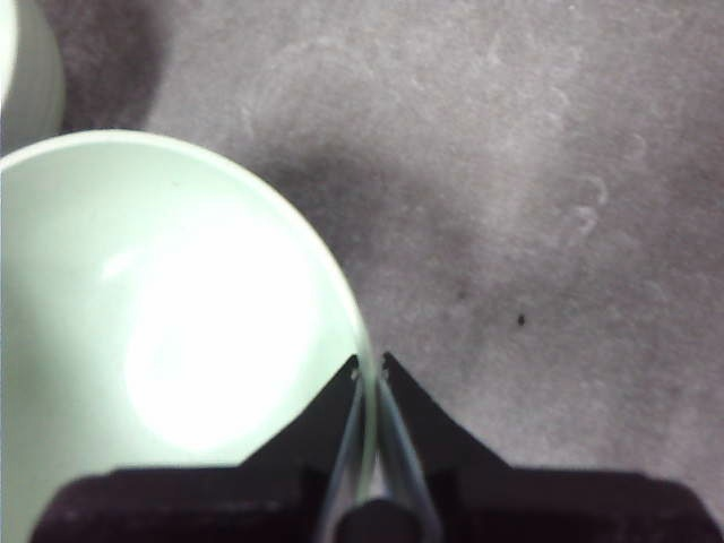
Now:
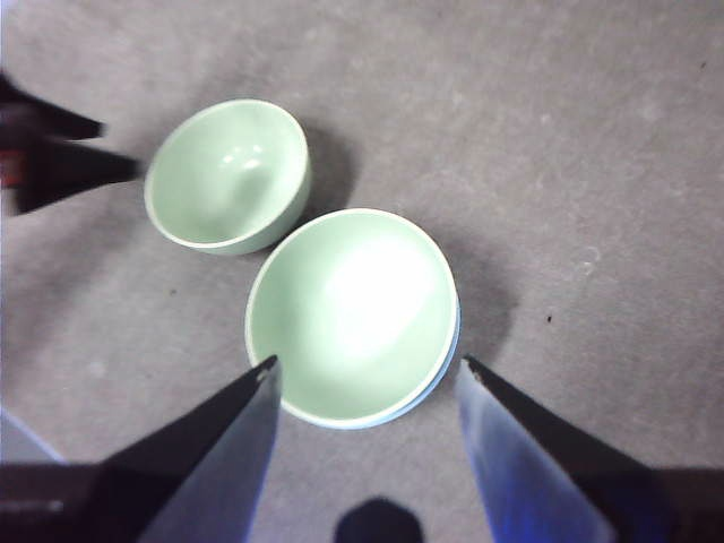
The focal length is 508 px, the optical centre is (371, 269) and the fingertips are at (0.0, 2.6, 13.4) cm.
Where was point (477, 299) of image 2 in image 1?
[395, 289]
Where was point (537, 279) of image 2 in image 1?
[498, 246]
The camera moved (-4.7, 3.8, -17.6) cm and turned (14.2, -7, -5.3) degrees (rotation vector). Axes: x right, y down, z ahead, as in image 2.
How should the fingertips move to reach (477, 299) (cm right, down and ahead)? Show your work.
Same point in image 1: (395, 289)
Lens distortion: small
With the camera's turn undone = (395, 289) rotated by (-14.2, 7, 5.3) degrees = (452, 425)
Shift in y = 425 - 299 = 126 px
Pixels from centre = 425 - 269 = 156 px
Depth = (focal length · move down - pixels from centre · move ahead) / shift = (508 · 3.8 - 156 · (-17.6)) / 126 = (1930.4 - (-2745.6)) / 126 = 4676 / 126 = 37.1 cm
Right of the camera = (x - centre x) · depth / focal length = (477 - 371) · 37.1 / 508 = 7.7 cm
Down from the camera = (y - centre y) · depth / focal length = (299 - 269) · 37.1 / 508 = 2.2 cm
Offset = (right, down, depth) - fingertips = (7.7, 2.2, 37.1) - (0.0, 2.6, 13.4) = (7.7, -0.4, 23.7) cm
Between the fingers? no
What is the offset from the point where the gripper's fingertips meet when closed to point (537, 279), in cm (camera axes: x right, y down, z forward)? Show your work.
Same point in image 1: (498, 246)
Lens distortion: small
With the camera's turn undone = (498, 246) rotated by (-14.2, 7, 5.3) degrees = (566, 391)
Shift in y = 391 - 279 = 112 px
Pixels from centre = 391 - 269 = 122 px
Depth = (focal length · move down - pixels from centre · move ahead) / shift = (508 · 3.8 - 122 · (-17.6)) / 112 = (1930.4 - (-2147.2)) / 112 = 4077.6 / 112 = 36.4 cm
Right of the camera = (x - centre x) · depth / focal length = (537 - 371) · 36.4 / 508 = 11.9 cm
Down from the camera = (y - centre y) · depth / focal length = (279 - 269) · 36.4 / 508 = 0.7 cm
Offset = (right, down, depth) - fingertips = (11.9, 0.7, 36.4) - (0.0, 2.6, 13.4) = (11.9, -1.9, 23.0) cm
Between the fingers? no
